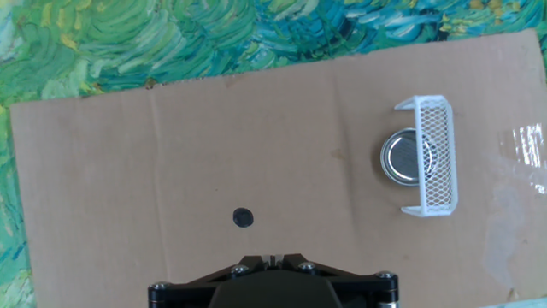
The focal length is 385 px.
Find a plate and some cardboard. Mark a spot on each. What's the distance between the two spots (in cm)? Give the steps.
Plate: pixel (406, 158), depth ≈ 39.6 cm
Cardboard: pixel (214, 146), depth ≈ 40.0 cm
Difference in the image plane ≈ 19.8 cm
Depth difference = 40.0 − 39.6 = 0.4 cm
Straight-line distance = √(difference in the image plane² + depth difference²) = √(19.8² + 0.4²) = 19.8 cm
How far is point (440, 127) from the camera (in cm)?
37.7
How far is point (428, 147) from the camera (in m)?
0.38
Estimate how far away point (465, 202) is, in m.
0.40
